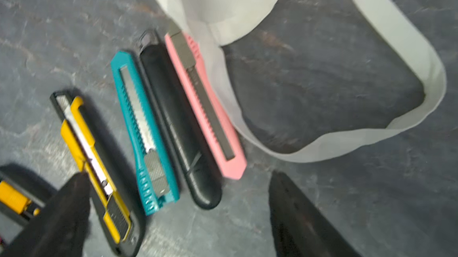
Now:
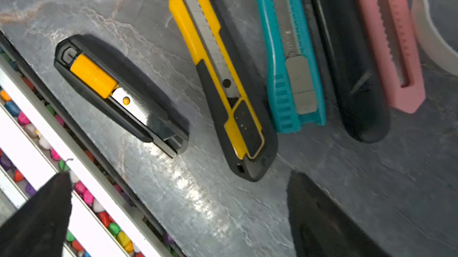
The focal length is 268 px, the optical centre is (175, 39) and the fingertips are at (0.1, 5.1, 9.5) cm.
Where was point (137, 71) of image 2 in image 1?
[47, 186]
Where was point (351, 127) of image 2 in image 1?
[198, 199]
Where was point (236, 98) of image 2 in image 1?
[109, 194]
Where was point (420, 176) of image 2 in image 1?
[264, 229]
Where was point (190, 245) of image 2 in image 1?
out of view
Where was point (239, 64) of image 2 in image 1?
[112, 167]
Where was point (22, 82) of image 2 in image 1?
out of view
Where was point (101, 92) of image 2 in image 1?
[16, 208]
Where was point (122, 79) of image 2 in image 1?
[32, 195]
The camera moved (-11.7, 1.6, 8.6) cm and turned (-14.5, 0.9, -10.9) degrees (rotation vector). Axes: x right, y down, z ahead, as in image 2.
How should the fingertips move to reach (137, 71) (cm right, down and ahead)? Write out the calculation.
Match in image 1: (47, 186)
Lens distortion: small
With the camera's turn undone = (47, 186) rotated by (14.5, -0.9, 10.9) degrees = (36, 84)
Shift in x = 36 - 137 = -101 px
Pixels from centre = 36 - 175 = -139 px
Depth = (focal length * move right - pixels from centre * move ahead) / shift = (268 * (-11.7) - (-139) * 8.6) / (-101) = (-3135.6 - (-1195.4)) / (-101) = -1940.2 / (-101) = 19.2 cm
Right of the camera = (x - centre x) * depth / focal length = (137 - 175) * 19.2 / 268 = -2.7 cm
Down from the camera = (y - centre y) * depth / focal length = (71 - 39) * 19.2 / 268 = 2.3 cm
From the fingertips = (right, down, depth) - fingertips = (-2.7, 2.3, 19.2) - (0.1, 5.1, 9.5) = (-2.8, -2.8, 9.7) cm
Between the fingers? no
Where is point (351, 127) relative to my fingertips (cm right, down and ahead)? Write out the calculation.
Match in image 1: (198, 199)
Lens distortion: small
With the camera's turn undone = (198, 199) rotated by (14.5, -0.9, 10.9) degrees = (170, 119)
Shift in x = 170 - 351 = -181 px
Pixels from centre = 170 - 175 = -5 px
Depth = (focal length * move right - pixels from centre * move ahead) / shift = (268 * (-11.7) - (-5) * 8.6) / (-181) = (-3135.6 - (-43)) / (-181) = -3092.6 / (-181) = 17.1 cm
Right of the camera ~ 11.2 cm
Down from the camera ~ 5.3 cm
From the fingertips = (right, down, depth) - fingertips = (11.2, 5.3, 17.1) - (0.1, 5.1, 9.5) = (11.1, 0.2, 7.6) cm
Between the fingers? no
